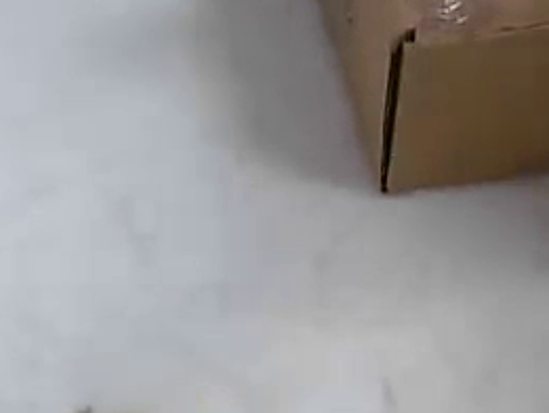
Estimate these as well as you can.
Question: In this picture, how far from the camera is pixel (396, 203)? I need it in mm.
Answer: ~252 mm

Question: Okay, pixel (238, 234) versus pixel (87, 9): which one's closer to the camera?
Answer: Pixel (238, 234)

Question: Camera distance of pixel (478, 108)? I need it in mm.
Answer: ~230 mm

Question: Kindly provide the distance between pixel (308, 49) and pixel (396, 203). I need it in mm.
Answer: ~62 mm

Question: From the camera, how far is pixel (308, 49)? I need it in mm.
Answer: ~287 mm

